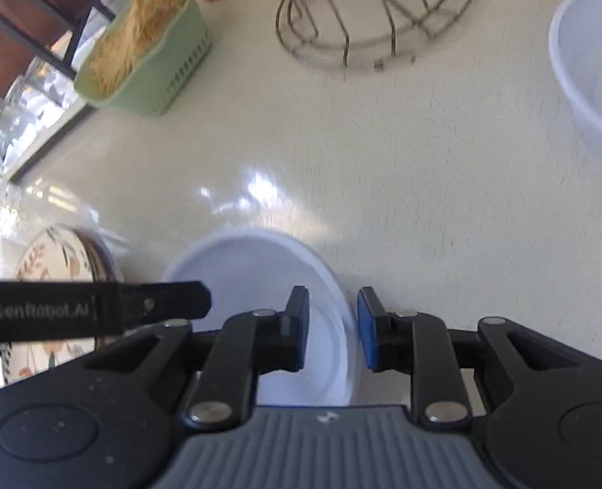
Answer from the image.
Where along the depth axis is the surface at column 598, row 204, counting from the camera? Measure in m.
That's 0.155 m.

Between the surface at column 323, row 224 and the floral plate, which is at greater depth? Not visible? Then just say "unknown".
It's the floral plate.

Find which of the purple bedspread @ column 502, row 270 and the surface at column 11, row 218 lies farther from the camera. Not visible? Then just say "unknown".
unknown

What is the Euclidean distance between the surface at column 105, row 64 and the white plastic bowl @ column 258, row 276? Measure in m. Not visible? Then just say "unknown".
Straight line: 0.286 m.

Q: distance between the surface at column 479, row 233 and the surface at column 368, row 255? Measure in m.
Straight line: 0.059 m.

